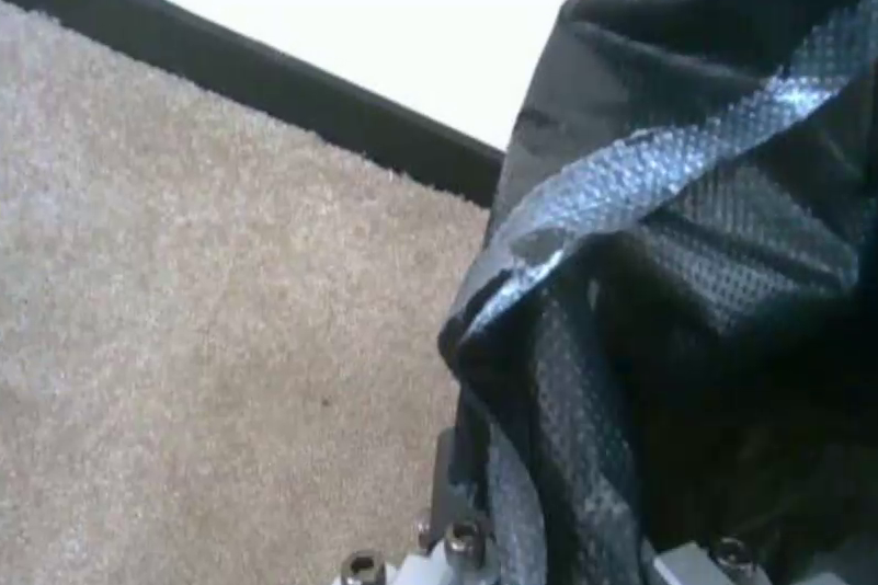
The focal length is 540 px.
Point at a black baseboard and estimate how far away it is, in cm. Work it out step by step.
Pixel: (118, 15)
Edges: (216, 92), (241, 36)
Apparent span = √((241 − 216)² + (92 − 36)²) = 61 px
Real span ≈ 5.3 cm
Depth = focal length × real span ÷ apparent span = 540 × 5.3 ÷ 61 = 46.9 cm
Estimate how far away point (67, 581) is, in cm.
32.4
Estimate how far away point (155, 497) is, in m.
0.357
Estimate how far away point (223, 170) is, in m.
0.462
